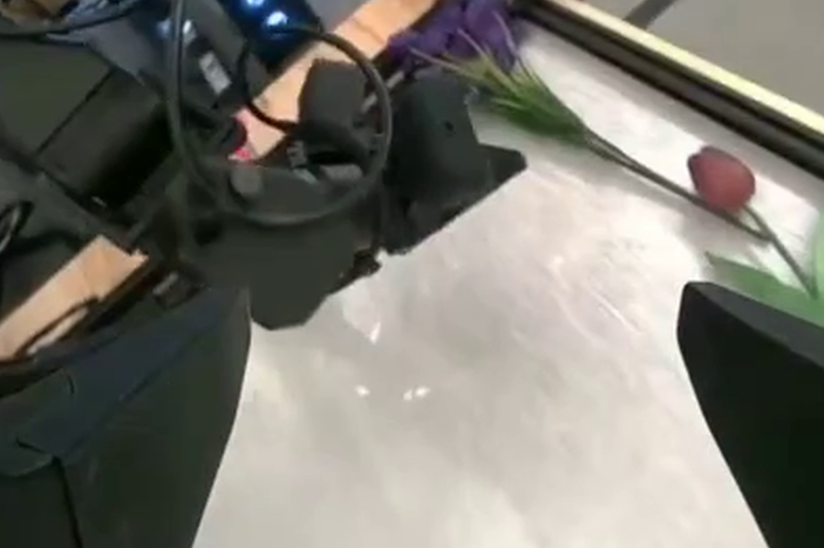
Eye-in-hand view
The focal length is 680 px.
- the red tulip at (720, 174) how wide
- 4.5 centimeters
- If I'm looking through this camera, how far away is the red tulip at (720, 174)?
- 43.7 centimeters
